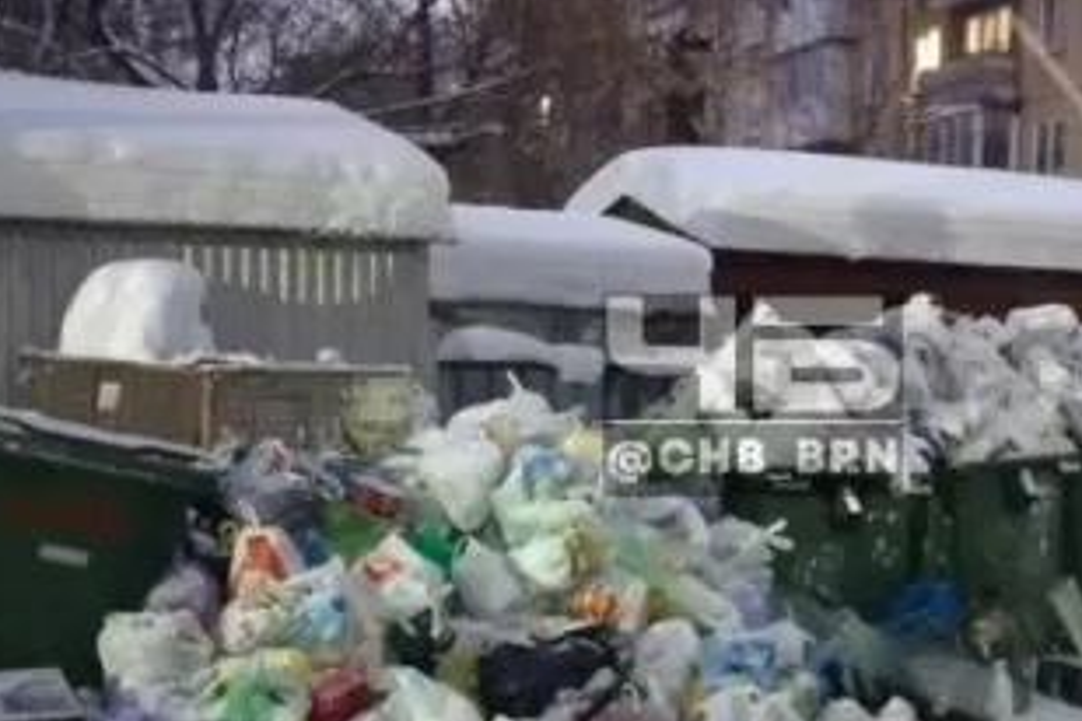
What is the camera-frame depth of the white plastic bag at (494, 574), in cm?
733.2
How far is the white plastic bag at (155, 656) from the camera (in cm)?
672.3
